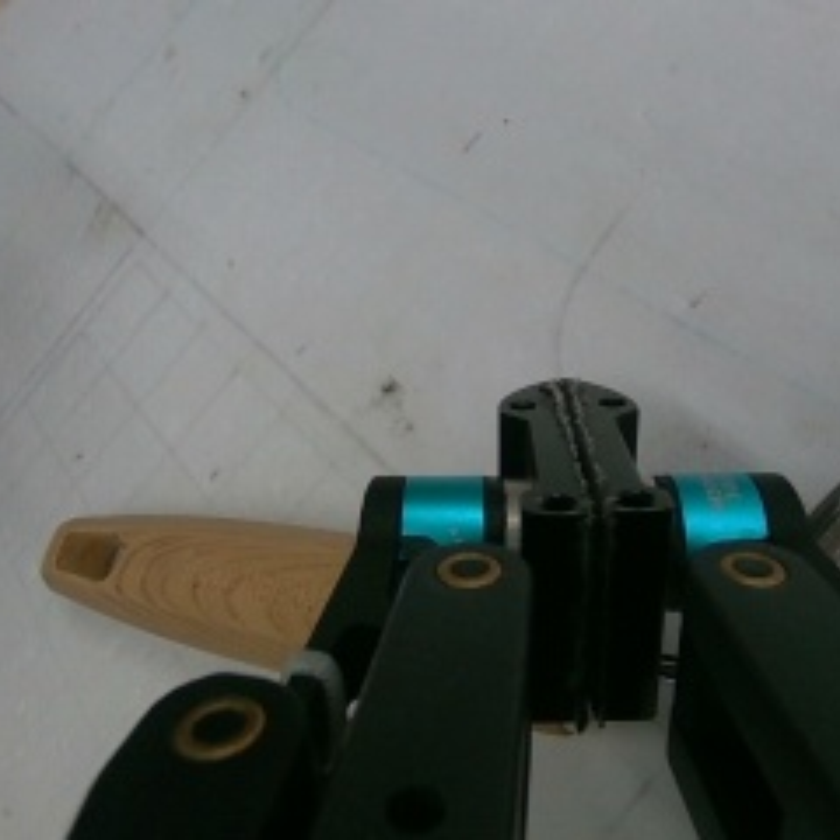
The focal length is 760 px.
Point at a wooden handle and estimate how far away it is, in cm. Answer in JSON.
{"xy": [211, 582], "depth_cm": 11.6}
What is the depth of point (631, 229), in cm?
13.4
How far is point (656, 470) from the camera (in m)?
0.116
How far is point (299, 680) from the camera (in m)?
0.064
